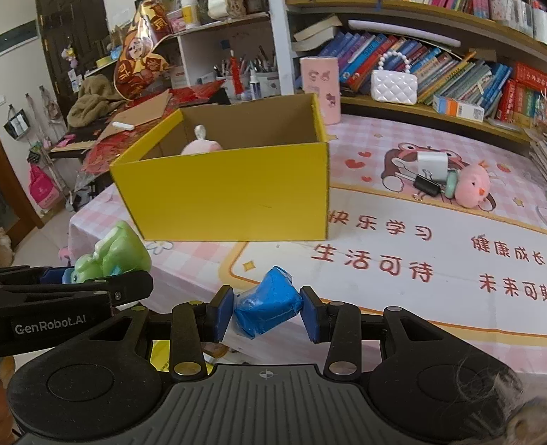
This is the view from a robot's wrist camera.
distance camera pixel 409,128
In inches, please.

~21.5 inches

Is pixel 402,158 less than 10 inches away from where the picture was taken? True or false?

false

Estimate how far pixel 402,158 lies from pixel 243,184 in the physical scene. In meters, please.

~0.329 meters

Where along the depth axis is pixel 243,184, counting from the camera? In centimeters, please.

~25.2 centimeters

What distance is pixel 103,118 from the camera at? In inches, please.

~35.1 inches

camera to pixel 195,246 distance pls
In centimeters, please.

~30.8 centimeters

